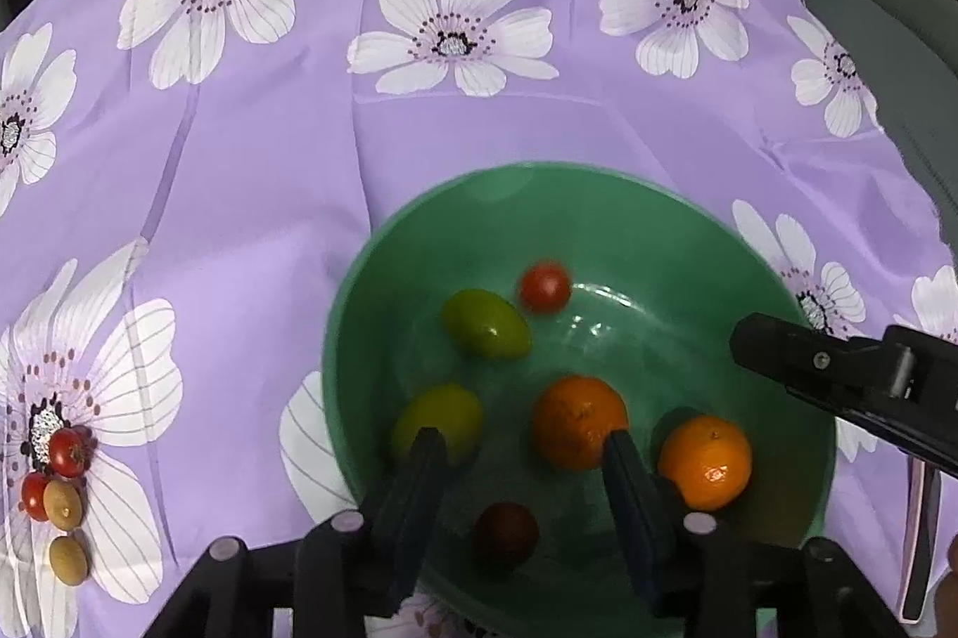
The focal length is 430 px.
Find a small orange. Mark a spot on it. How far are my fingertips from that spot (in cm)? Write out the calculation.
Where the fingertips would meet: pixel (528, 445), depth ≈ 13.1 cm
Small orange: pixel (576, 410), depth ≈ 17.3 cm
Ahead = object depth − fingertip depth = 17.3 − 13.1 = 4.2 cm
Right of the fingertips ≈ 1.9 cm
Down from the fingertips ≈ -0.3 cm
Straight-line distance = √(ahead² + right² + down²) = √(4.2² + 1.9² + (-0.3)²) = 4.6 cm
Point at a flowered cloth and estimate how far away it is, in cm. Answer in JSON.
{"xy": [209, 112], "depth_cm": 28.1}
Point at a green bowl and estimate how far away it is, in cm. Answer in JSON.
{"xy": [666, 283], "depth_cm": 22.9}
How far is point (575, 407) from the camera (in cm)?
17.3
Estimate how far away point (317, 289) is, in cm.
18.6
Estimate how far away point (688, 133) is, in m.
0.42
